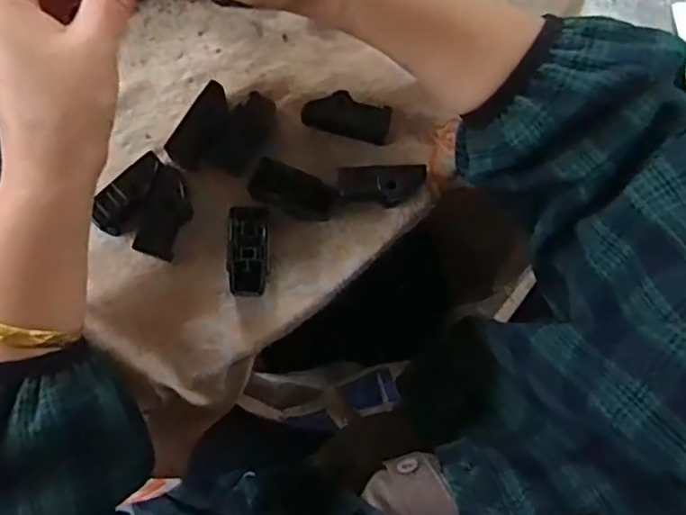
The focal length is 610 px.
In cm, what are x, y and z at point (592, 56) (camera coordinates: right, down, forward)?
(12.3, -9.9, 30.1)

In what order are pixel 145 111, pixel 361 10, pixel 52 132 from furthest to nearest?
pixel 145 111, pixel 361 10, pixel 52 132

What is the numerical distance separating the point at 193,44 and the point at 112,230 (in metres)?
0.122

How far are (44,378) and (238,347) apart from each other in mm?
98

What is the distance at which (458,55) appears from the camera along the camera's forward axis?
12.48 inches

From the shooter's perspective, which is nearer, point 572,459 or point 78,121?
point 78,121

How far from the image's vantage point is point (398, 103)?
0.361 meters

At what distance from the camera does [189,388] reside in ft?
1.089

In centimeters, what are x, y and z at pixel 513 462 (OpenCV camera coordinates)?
(9.4, 11.2, 33.4)

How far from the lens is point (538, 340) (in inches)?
13.42

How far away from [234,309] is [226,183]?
0.243 feet

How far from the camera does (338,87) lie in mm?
362

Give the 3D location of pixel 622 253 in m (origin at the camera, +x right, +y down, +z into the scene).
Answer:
(0.146, -0.002, 0.318)

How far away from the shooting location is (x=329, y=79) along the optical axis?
0.362 meters

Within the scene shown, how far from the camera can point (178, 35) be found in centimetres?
36.9

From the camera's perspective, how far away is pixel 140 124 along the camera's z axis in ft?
1.172

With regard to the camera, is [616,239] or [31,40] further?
[616,239]

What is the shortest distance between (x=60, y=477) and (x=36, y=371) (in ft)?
0.166

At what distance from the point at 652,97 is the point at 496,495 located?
213 mm

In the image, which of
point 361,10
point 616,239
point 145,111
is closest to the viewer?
point 361,10

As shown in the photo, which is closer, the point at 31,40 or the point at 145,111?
the point at 31,40

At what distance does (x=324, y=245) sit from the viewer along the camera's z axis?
347mm

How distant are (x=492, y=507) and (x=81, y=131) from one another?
0.261 meters
